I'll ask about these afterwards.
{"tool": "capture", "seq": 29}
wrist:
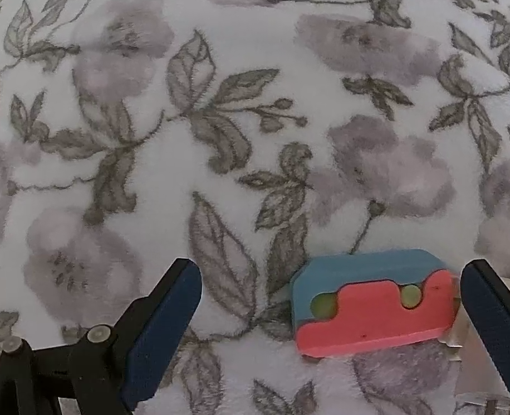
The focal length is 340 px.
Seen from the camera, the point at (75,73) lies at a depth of 169 millimeters.
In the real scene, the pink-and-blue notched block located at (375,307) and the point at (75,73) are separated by 197 millimeters, point to point.
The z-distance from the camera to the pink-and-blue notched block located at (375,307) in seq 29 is 130 millimeters.
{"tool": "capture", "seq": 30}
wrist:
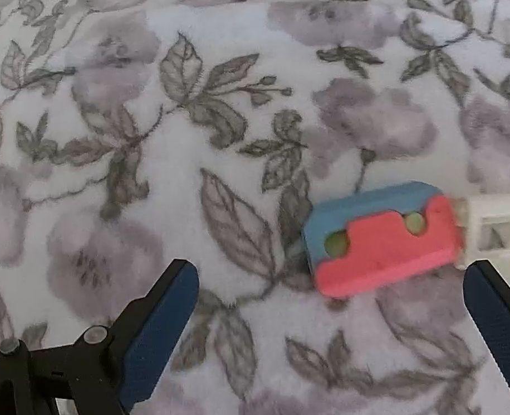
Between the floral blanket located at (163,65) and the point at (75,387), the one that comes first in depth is the point at (75,387).
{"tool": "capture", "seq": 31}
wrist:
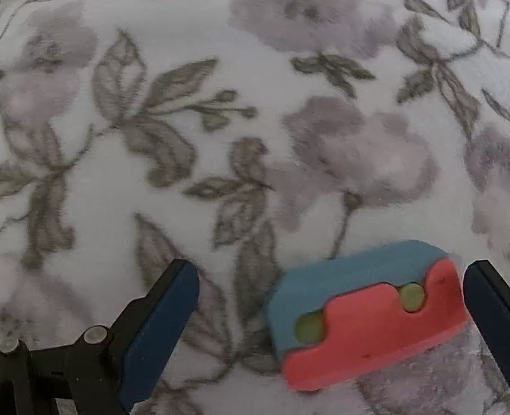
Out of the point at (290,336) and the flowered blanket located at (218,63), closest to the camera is the point at (290,336).
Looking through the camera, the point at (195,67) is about 140 millimeters away.
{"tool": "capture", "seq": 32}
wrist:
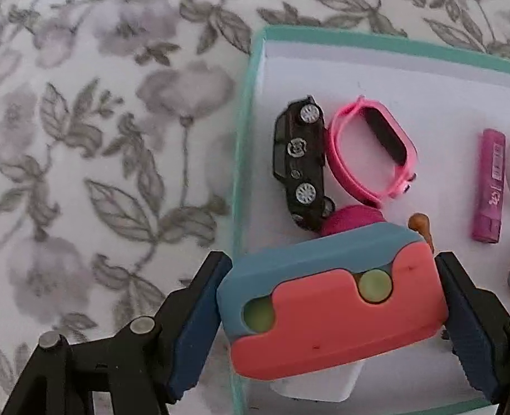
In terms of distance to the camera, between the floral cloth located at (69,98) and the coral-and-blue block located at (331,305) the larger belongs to the floral cloth.
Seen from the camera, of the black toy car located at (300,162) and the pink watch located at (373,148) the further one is the pink watch.
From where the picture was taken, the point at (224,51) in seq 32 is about 229 millimeters away.
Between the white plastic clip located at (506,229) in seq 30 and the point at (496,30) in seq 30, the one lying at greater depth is the point at (496,30) in seq 30.
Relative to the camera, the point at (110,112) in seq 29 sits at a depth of 164 millimeters.
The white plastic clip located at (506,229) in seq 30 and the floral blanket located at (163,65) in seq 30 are 204 millimeters apart.
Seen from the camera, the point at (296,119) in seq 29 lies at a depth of 161 millimeters.
